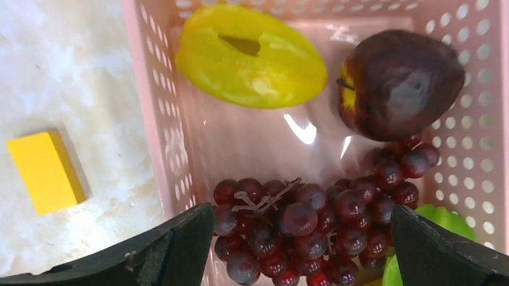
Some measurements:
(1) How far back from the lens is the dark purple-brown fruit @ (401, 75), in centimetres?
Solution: Close to 18.1 cm.
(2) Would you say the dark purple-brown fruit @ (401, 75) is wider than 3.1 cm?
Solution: yes
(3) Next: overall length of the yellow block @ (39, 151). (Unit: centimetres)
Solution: close to 5.0 cm
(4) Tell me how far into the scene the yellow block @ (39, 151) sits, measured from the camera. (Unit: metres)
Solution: Close to 0.194 m.
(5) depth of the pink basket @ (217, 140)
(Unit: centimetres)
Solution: Roughly 23.1 cm.
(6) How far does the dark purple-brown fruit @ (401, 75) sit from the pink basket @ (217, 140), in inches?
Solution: That's roughly 5.3 in.
